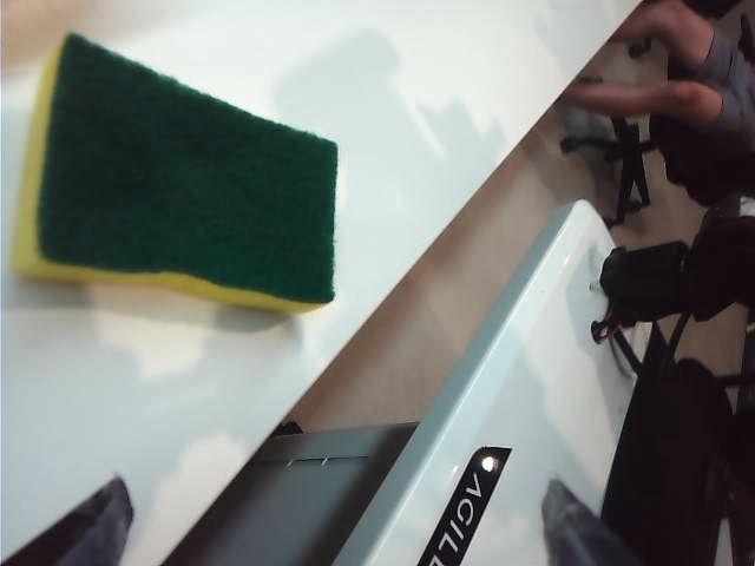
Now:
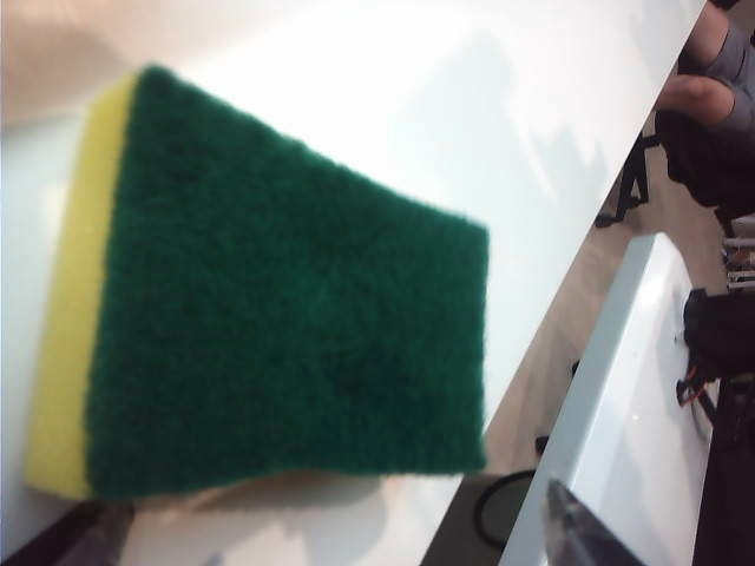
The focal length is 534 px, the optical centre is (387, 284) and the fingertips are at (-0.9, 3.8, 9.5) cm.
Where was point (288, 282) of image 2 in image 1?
[170, 165]
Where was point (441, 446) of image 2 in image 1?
[295, 281]
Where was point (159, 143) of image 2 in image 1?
[77, 76]
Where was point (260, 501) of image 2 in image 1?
[174, 317]
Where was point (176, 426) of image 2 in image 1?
[89, 229]
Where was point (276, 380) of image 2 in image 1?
[161, 220]
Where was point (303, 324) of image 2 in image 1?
[183, 192]
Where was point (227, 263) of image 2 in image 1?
[122, 147]
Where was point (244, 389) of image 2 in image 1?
[136, 220]
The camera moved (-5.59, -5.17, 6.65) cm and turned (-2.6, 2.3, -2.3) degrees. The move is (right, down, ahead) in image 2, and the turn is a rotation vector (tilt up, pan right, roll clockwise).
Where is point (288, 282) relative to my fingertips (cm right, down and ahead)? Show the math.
In image 1: (170, 165)
Lens distortion: small
Corrected for the turn = (170, 165) rotated by (2.6, -2.3, 2.3) degrees = (147, 128)
Disparity in y = 128 - 282 = -154 px
Pixels from centre = 128 - 284 = -156 px
Depth = (focal length * move down - pixels from centre * move ahead) / disparity = (534 * (-5.17) - (-156) * 6.65) / (-154) = (-2760.78 - (-1037.4)) / (-154) = -1723.38 / (-154) = 11.2 cm
Right of the camera = (x - centre x) * depth / focal length = (288 - 387) * 11.2 / 534 = -2.1 cm
Down from the camera = (y - centre y) * depth / focal length = (282 - 284) * 11.2 / 534 = 0.0 cm
Offset = (right, down, depth) - fingertips = (-2.1, 0.0, 11.2) - (-0.9, 3.8, 9.5) = (-1.2, -3.8, 1.7) cm
Would closing now pinch that exact spot? no
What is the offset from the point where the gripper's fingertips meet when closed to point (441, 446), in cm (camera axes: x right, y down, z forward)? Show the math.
In image 1: (295, 281)
Lens distortion: small
Corrected for the turn = (295, 281) rotated by (2.6, -2.3, 2.3) degrees = (273, 252)
Disparity in y = 252 - 446 = -194 px
Pixels from centre = 252 - 284 = -32 px
Depth = (focal length * move down - pixels from centre * move ahead) / disparity = (534 * (-5.17) - (-32) * 6.65) / (-194) = (-2760.78 - (-212.8)) / (-194) = -2547.98 / (-194) = 13.1 cm
Right of the camera = (x - centre x) * depth / focal length = (441 - 387) * 13.1 / 534 = 1.3 cm
Down from the camera = (y - centre y) * depth / focal length = (446 - 284) * 13.1 / 534 = 4.0 cm
Offset = (right, down, depth) - fingertips = (1.3, 4.0, 13.1) - (-0.9, 3.8, 9.5) = (2.2, 0.2, 3.6) cm
Would closing now pinch that exact spot? no
